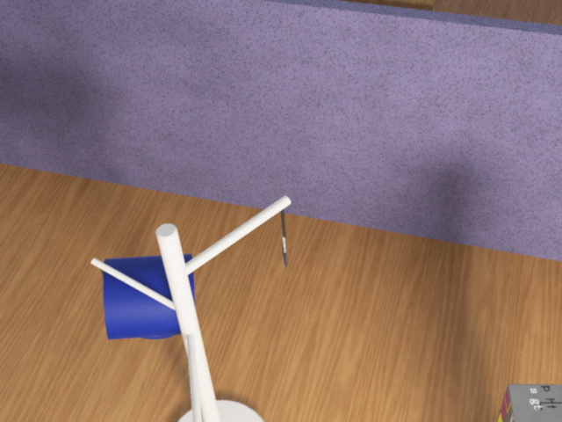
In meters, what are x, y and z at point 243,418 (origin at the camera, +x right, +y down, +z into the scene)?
(-0.052, 0.287, 1.137)

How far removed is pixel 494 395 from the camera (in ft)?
3.790

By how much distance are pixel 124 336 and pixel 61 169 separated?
0.665 metres

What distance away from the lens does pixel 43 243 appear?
54.73 inches

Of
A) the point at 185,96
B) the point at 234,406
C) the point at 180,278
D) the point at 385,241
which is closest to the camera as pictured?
the point at 180,278

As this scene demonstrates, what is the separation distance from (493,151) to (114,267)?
581 millimetres

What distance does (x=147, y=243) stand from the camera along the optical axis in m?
1.376

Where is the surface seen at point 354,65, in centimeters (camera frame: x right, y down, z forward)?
(10.1, -20.1, 113.2)

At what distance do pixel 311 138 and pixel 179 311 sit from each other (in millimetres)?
478

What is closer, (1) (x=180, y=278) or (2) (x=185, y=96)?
(1) (x=180, y=278)

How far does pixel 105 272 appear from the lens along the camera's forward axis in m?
0.888

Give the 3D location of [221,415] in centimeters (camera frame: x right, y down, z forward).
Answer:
(-8.2, 28.4, 114.1)

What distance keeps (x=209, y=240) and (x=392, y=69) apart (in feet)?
1.456

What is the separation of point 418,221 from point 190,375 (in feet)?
1.940

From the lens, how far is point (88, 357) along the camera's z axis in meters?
1.233

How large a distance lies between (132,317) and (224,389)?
1.127ft

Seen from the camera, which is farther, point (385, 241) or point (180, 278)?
point (385, 241)

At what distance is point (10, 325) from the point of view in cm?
128.0

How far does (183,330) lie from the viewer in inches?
34.91

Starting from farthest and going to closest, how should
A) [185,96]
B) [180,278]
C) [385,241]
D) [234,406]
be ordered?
1. [385,241]
2. [185,96]
3. [234,406]
4. [180,278]

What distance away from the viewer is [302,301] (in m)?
1.280

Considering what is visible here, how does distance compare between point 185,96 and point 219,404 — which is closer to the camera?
point 219,404

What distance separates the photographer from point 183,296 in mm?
841
